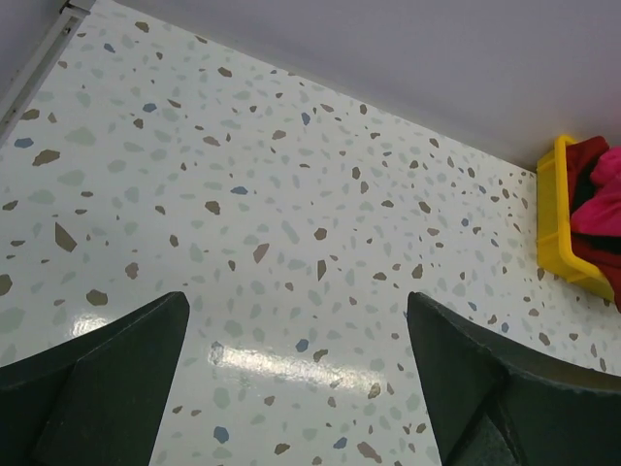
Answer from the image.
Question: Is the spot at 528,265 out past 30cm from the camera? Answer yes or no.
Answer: yes

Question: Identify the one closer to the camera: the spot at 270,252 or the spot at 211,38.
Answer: spot at 270,252

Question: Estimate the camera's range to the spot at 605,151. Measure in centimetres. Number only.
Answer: 60.4

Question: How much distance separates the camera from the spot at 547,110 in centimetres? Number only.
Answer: 58.3

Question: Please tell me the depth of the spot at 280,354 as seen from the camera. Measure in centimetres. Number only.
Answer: 39.1

